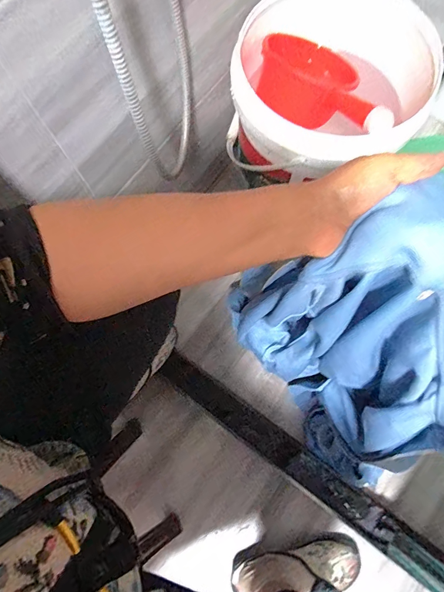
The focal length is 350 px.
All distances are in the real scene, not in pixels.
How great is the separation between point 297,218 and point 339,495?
1.951 ft

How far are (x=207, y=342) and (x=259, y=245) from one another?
549mm

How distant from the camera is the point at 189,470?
0.711m

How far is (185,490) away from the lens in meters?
0.699

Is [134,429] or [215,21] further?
[134,429]

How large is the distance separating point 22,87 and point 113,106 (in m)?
0.133

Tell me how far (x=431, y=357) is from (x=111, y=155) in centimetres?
49.0

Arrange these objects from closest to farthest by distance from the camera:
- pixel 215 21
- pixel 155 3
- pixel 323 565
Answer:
pixel 155 3, pixel 215 21, pixel 323 565

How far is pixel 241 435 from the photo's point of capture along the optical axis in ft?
2.374

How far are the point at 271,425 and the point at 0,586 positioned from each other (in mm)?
597

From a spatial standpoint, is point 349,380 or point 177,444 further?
point 177,444

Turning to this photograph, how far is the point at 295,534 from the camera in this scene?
66.6 cm

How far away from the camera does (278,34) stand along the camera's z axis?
1.951 feet

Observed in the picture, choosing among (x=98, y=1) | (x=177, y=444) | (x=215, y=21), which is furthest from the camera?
(x=177, y=444)

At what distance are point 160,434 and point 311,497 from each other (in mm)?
316

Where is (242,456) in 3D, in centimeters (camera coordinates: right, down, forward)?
(4.1, 32.4, 71.4)

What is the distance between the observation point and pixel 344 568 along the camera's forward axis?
0.609 m

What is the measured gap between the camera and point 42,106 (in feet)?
1.261

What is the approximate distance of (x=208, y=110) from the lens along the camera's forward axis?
0.671 metres

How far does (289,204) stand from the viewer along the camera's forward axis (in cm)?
25.7

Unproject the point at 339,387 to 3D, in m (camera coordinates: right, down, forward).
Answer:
(0.198, 0.154, 0.593)

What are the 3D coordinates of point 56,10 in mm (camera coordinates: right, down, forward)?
(-158, -271, 336)

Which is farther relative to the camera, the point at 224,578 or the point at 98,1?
the point at 224,578
